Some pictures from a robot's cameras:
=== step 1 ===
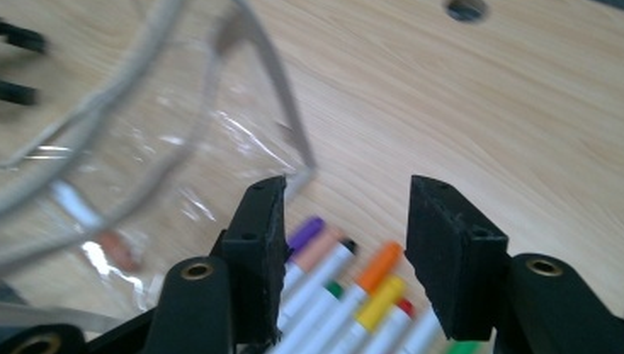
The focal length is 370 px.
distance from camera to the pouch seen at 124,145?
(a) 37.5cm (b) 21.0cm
a
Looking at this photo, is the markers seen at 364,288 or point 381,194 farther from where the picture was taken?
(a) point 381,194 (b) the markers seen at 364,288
a
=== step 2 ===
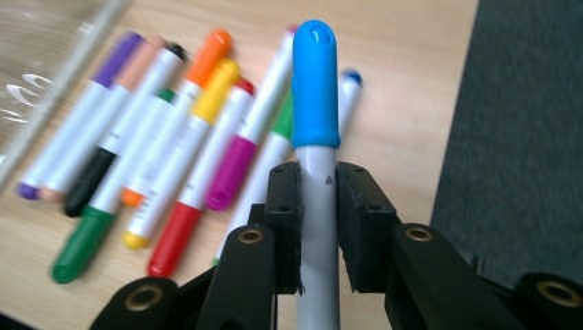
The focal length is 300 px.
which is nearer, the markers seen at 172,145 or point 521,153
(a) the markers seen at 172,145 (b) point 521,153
a
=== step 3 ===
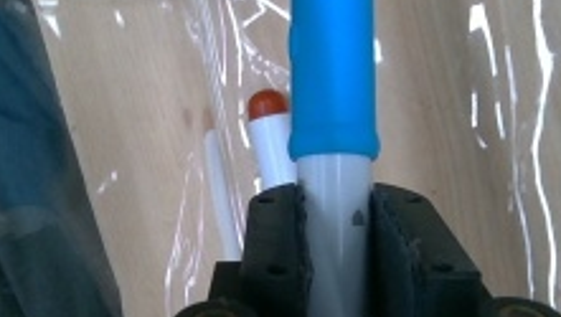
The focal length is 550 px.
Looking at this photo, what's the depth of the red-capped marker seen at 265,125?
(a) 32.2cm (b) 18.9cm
b
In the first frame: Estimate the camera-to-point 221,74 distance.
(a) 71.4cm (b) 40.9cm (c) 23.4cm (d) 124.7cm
b
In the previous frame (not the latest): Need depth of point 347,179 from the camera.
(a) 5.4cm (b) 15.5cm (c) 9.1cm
c
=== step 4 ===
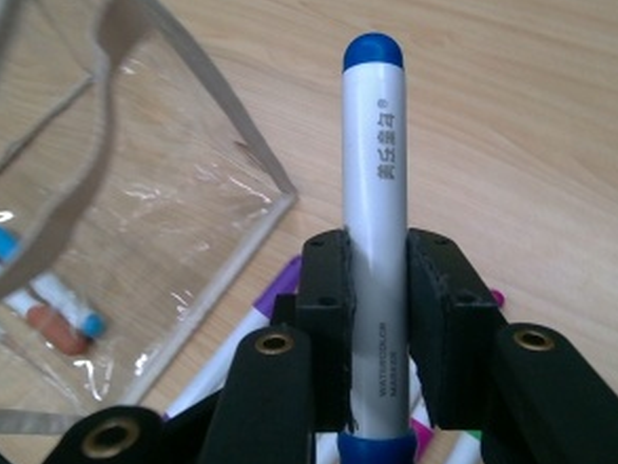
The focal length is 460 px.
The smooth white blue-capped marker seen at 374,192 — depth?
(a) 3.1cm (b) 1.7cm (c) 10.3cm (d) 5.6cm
c
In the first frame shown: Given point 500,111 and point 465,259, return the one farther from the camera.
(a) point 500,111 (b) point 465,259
a
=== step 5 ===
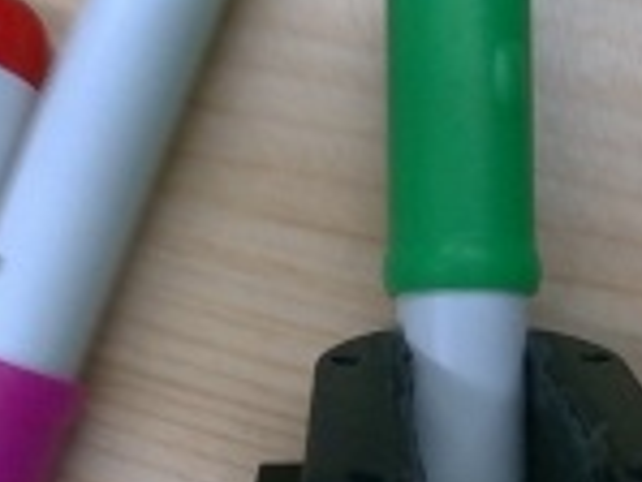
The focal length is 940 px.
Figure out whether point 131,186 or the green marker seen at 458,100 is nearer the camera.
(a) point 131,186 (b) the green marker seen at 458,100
b
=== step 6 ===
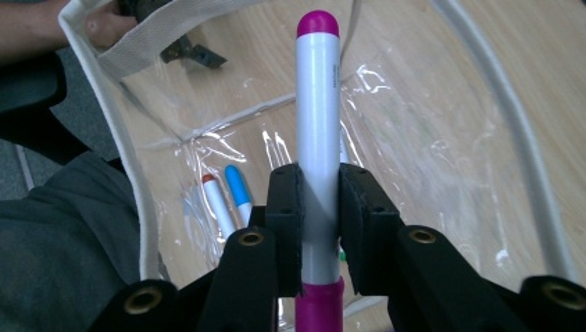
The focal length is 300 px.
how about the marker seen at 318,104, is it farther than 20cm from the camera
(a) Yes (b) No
b
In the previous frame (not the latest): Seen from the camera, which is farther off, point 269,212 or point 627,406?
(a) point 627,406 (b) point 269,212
b
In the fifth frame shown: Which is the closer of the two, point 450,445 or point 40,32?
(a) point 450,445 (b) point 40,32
a
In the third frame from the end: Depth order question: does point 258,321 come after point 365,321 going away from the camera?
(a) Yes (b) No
a
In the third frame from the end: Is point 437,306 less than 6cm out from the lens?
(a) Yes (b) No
b
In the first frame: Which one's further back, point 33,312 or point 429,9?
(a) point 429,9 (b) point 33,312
a
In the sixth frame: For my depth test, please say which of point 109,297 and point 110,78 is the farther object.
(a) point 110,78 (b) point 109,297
b
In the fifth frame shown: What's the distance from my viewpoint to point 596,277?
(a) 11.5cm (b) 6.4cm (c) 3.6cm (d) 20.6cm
a
